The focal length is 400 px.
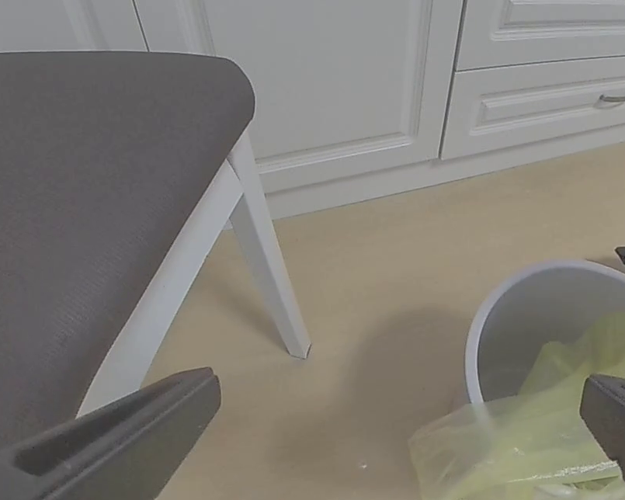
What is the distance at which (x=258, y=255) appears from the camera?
36.7 cm

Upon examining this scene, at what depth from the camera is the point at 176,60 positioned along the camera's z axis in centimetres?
25.0

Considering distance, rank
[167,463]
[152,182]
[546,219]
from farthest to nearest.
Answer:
[546,219], [152,182], [167,463]

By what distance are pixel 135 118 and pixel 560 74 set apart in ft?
2.135

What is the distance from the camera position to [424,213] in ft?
2.323

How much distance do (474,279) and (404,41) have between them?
0.385 metres

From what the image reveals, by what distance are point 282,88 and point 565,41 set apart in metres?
0.451

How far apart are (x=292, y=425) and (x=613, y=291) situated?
1.387 ft

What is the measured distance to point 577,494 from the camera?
23.0cm

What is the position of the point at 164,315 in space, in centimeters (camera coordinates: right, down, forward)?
(-8.5, 3.9, 23.3)

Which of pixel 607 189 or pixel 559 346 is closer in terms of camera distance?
pixel 559 346

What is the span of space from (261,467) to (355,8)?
0.580 m

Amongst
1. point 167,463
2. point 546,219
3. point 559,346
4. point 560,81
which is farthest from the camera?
point 546,219

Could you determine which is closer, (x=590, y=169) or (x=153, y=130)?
(x=153, y=130)

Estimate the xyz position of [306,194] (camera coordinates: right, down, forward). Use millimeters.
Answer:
(-12, -93, 685)

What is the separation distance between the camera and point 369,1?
41.8 centimetres

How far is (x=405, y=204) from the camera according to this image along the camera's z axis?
724mm

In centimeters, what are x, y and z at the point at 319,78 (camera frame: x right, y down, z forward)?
(0.4, -22.2, 49.8)

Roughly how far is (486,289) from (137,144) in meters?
0.559

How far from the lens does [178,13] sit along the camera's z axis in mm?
396

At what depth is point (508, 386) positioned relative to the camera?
19.97 inches

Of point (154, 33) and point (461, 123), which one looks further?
point (461, 123)

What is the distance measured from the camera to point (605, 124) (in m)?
0.672
